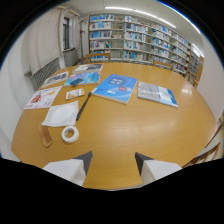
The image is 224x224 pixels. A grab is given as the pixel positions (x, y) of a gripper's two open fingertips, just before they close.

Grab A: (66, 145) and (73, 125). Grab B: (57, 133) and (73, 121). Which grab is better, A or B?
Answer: A

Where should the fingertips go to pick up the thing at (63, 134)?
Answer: [[62, 141], [79, 128]]

